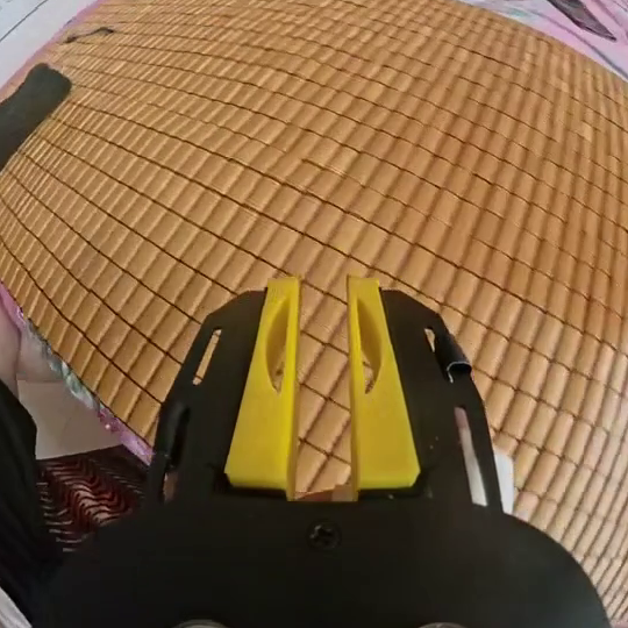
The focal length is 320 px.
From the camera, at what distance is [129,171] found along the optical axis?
0.342 meters

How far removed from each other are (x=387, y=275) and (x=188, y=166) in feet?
0.828

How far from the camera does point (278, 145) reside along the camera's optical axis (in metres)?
0.332

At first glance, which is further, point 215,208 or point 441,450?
point 215,208

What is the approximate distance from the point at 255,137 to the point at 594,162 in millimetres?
442

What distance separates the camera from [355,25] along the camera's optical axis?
383 mm

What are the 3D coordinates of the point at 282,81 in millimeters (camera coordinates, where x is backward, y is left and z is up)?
(-356, 45, 301)

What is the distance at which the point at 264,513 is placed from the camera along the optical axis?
51 mm

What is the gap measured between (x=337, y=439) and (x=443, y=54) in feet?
1.703

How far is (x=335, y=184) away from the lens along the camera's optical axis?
1.035ft

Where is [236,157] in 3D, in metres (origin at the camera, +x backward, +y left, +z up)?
(-0.330, 0.088, 0.172)

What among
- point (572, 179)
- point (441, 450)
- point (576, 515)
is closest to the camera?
point (441, 450)

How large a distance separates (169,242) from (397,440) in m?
0.315

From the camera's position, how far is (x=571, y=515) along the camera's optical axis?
0.713ft

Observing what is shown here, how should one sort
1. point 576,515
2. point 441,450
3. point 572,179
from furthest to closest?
point 572,179, point 576,515, point 441,450

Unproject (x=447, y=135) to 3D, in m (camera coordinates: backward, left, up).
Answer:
(-0.325, -0.157, 0.207)

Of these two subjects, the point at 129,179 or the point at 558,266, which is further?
the point at 129,179

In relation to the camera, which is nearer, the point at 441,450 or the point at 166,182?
the point at 441,450

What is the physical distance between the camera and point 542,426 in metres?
0.242

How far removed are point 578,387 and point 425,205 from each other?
23.7 cm

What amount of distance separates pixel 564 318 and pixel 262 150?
36.4cm

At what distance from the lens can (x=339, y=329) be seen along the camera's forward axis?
0.916ft

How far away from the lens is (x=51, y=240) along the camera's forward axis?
33.1 centimetres
